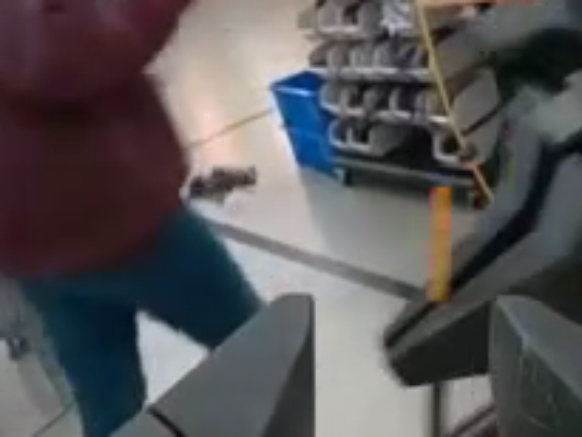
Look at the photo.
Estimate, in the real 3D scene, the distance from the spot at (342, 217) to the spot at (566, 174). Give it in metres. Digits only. 3.22
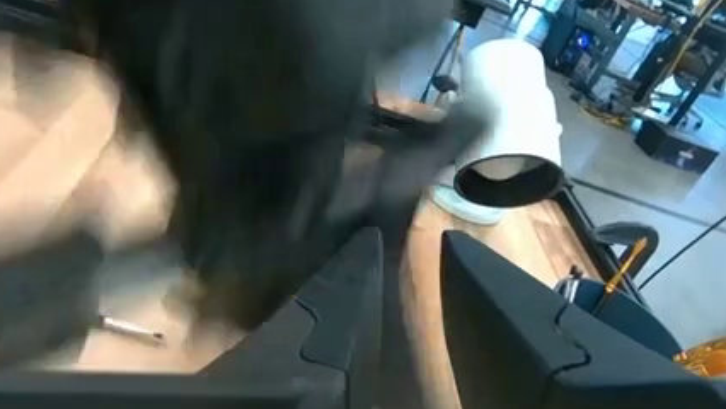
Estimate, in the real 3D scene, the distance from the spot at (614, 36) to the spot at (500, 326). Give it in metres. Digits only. 4.82
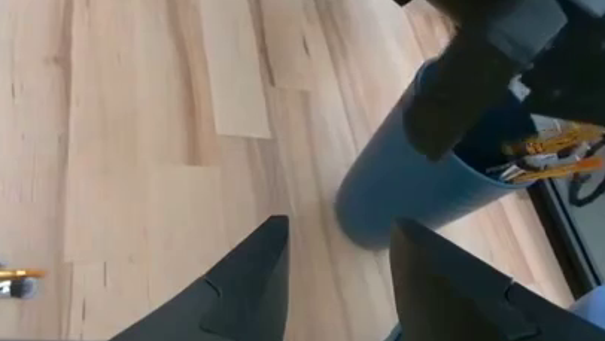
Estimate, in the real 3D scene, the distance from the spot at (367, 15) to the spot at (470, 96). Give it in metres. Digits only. 0.37
